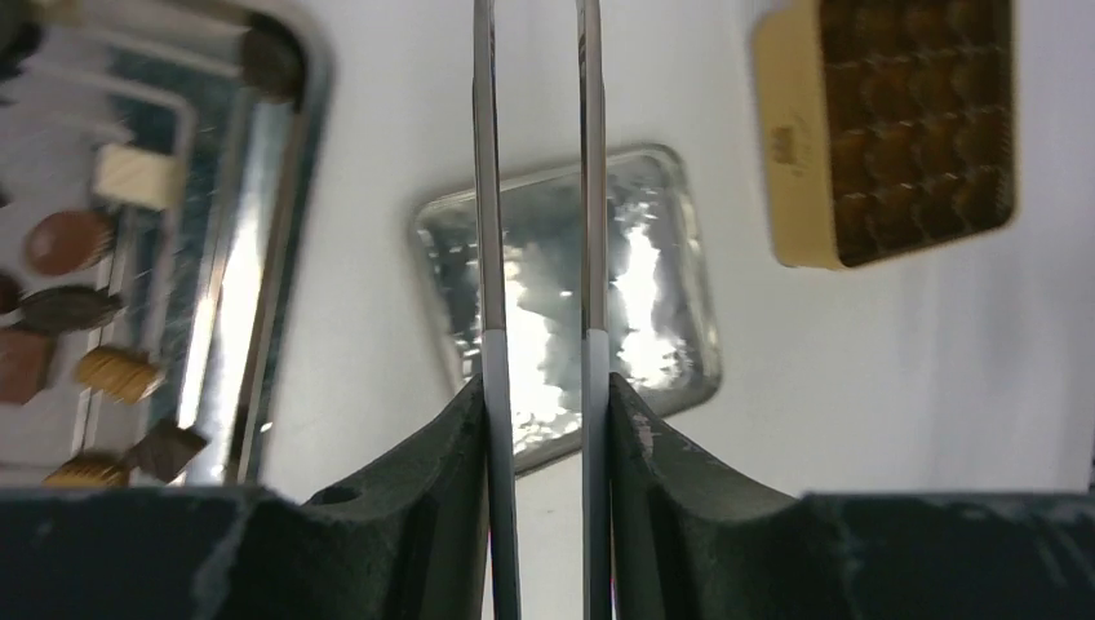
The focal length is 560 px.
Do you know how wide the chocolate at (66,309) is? approximately 2.1 centimeters
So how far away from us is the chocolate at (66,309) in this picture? approximately 26.7 centimeters
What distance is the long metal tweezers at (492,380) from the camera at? approximately 12.5 centimeters
